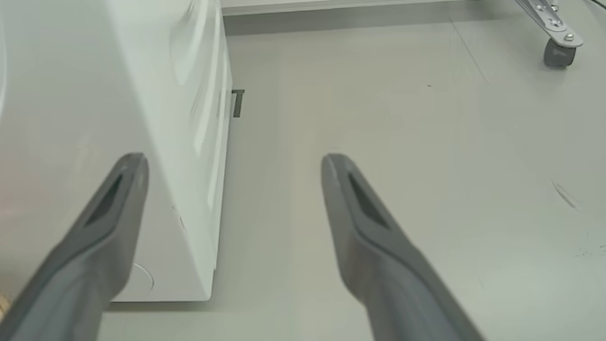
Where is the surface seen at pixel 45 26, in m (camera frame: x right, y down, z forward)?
(-0.155, -0.088, 0.241)

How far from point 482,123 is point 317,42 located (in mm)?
366

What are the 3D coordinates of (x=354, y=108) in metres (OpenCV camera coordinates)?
(0.080, -0.108, 0.786)

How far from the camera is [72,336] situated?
0.061 metres

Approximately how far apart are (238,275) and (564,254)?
0.389 meters

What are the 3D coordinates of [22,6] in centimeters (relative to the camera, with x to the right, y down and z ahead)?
(-16.4, -9.7, 23.1)

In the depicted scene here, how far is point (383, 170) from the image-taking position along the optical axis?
0.685m

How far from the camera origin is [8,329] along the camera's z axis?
59 mm

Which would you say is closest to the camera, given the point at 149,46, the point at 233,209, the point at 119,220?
the point at 119,220

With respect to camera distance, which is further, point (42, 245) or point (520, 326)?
point (520, 326)

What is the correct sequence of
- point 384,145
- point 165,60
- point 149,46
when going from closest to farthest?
point 149,46, point 165,60, point 384,145

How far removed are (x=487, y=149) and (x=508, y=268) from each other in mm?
202

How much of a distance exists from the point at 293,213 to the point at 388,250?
0.546 m

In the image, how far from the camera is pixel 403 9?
1015 mm

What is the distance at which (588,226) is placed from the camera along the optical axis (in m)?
0.616

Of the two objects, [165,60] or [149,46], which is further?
[165,60]

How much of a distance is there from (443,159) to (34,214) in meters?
0.557

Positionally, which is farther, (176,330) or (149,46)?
(176,330)

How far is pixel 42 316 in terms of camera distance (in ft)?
0.198

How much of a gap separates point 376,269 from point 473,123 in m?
0.718

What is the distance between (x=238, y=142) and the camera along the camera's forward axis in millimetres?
730

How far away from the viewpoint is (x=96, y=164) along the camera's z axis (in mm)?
328

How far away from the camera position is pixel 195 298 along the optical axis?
499mm
